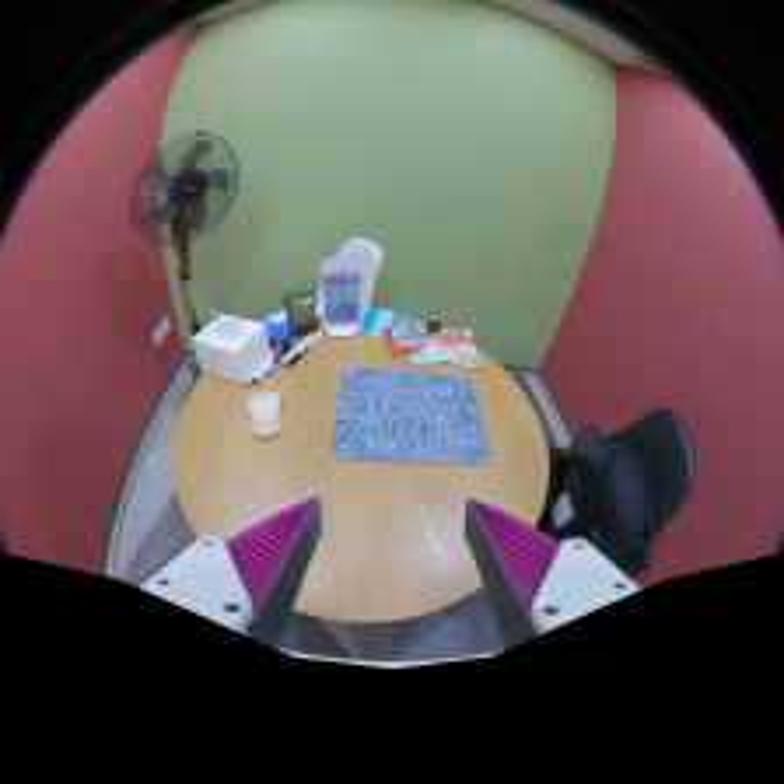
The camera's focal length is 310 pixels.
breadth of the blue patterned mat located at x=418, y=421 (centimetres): 29.7
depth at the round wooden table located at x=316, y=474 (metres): 0.495
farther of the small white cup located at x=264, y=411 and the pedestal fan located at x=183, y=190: pedestal fan
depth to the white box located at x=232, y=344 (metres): 0.573
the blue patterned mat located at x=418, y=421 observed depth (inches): 23.9
